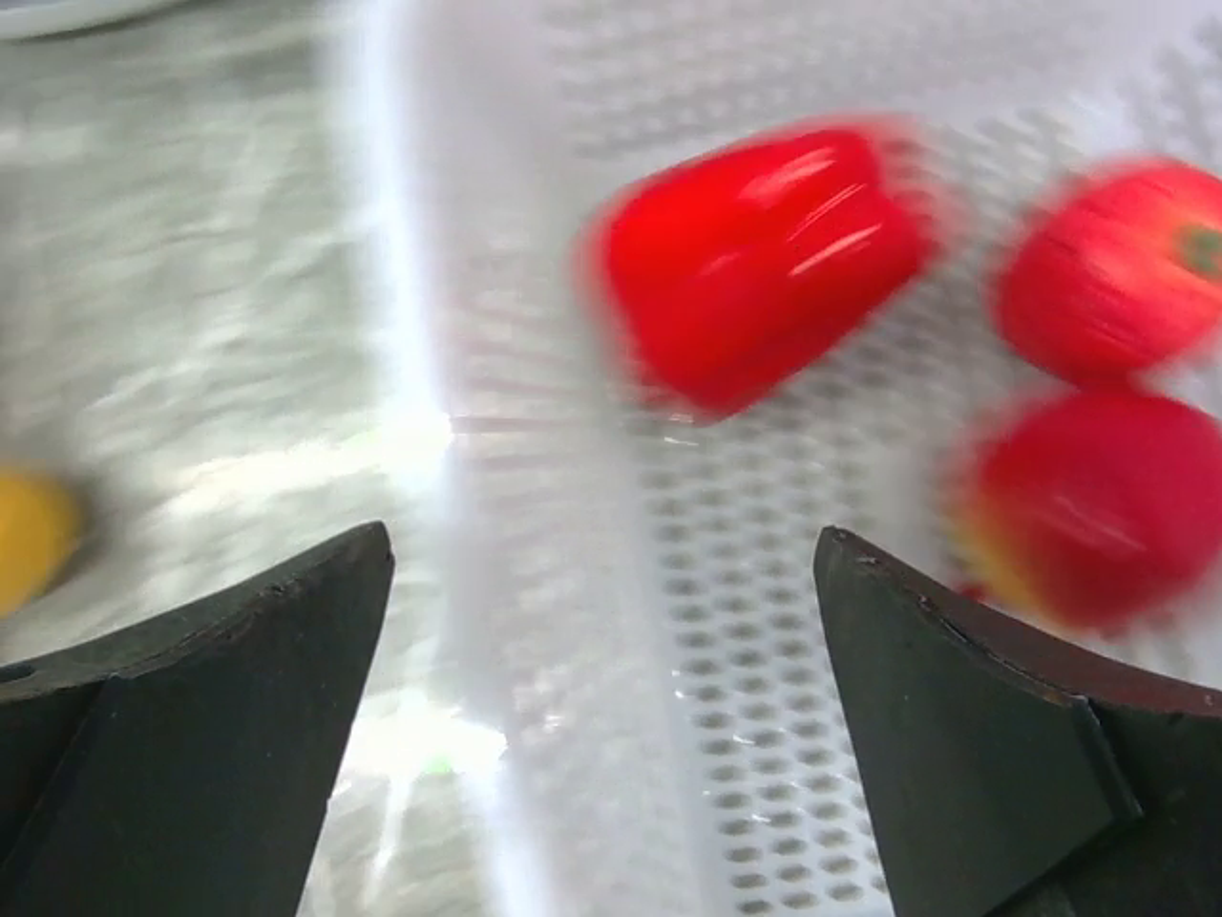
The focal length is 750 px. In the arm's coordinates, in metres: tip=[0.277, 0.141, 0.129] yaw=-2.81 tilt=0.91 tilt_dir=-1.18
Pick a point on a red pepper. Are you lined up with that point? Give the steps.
Red pepper: at (753, 253)
Where the gripper would land if it went straight down: (642, 518)
Error right in the picture ≈ 0.034 m
Error up in the picture ≈ 0.072 m
Picture right, in the arm's axes = (cos(yaw), sin(yaw)) = (cos(-2.81), sin(-2.81)) = (-0.946, -0.326)
Picture up, in the arm's axes = (-sin(yaw), cos(yaw)) = (0.326, -0.946)
Move = error right × picture right + error up × picture up = 0.034 × (-0.946, -0.326) + 0.072 × (0.326, -0.946) = (-0.009, -0.079) m
Target = tip + move = (0.277, 0.141) + (-0.009, -0.079) = (0.268, 0.062) m
Length of the move = √((-0.009)² + (-0.079)²) = 0.080 m
Lined up (within 0.02 m)? 0.080 ≥ 0.02, so no
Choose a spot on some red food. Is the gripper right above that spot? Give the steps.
Red food: at (1110, 291)
Where the gripper would land if it went straight down: (642, 518)
Error right in the picture ≈ 0.133 m
Error up in the picture ≈ 0.064 m
Picture right, in the arm's axes = (cos(yaw), sin(yaw)) = (cos(-2.81), sin(-2.81)) = (-0.946, -0.326)
Picture up, in the arm's axes = (-sin(yaw), cos(yaw)) = (0.326, -0.946)
Move = error right × picture right + error up × picture up = 0.133 × (-0.946, -0.326) + 0.064 × (0.326, -0.946) = (-0.105, -0.104) m
Target = tip + move = (0.277, 0.141) + (-0.105, -0.104) = (0.172, 0.037) m
Length of the move = √((-0.105)² + (-0.104)²) = 0.148 m
Lined up (within 0.02 m)? 0.148 ≥ 0.02, so no
